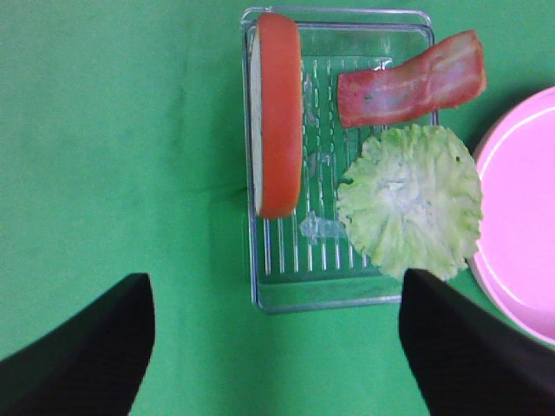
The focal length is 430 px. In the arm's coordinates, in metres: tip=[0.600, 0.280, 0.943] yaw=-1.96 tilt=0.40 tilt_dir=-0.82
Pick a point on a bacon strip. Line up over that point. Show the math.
Bacon strip: pixel (444, 77)
Going straight down, the gripper lands at: (222, 229)
Gap right in the image ~ 0.142 m
Gap up in the image ~ 0.108 m
Image right, in the arm's axes = (cos(yaw), sin(yaw)) = (cos(-1.96), sin(-1.96)) = (-0.379, -0.925)
Image up, in the arm's axes = (-sin(yaw), cos(yaw)) = (0.925, -0.379)
Move = gap right * image right + gap up * image up = 0.142 * (-0.379, -0.925) + 0.108 * (0.925, -0.379) = (0.046, -0.172) m
New position = tip + move = (0.600, 0.280) + (0.046, -0.172) = (0.646, 0.108) m
Length of the move = sqrt(0.046**2 + (-0.172)**2) = 0.178 m
Already lined up (within 0.02 m)? 0.178 >= 0.02, so no
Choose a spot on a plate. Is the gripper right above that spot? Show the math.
Plate: pixel (512, 264)
Going straight down, the gripper lands at: (222, 229)
Gap right in the image ~ 0.233 m
Gap up in the image ~ -0.027 m
Image right, in the arm's axes = (cos(yaw), sin(yaw)) = (cos(-1.96), sin(-1.96)) = (-0.379, -0.925)
Image up, in the arm's axes = (-sin(yaw), cos(yaw)) = (0.925, -0.379)
Move = gap right * image right + gap up * image up = 0.233 * (-0.379, -0.925) + (-0.027) * (0.925, -0.379) = (-0.113, -0.205) m
New position = tip + move = (0.600, 0.280) + (-0.113, -0.205) = (0.487, 0.075) m
Length of the move = sqrt((-0.113)**2 + (-0.205)**2) = 0.234 m
Lined up (within 0.02 m)? 0.234 >= 0.02, so no
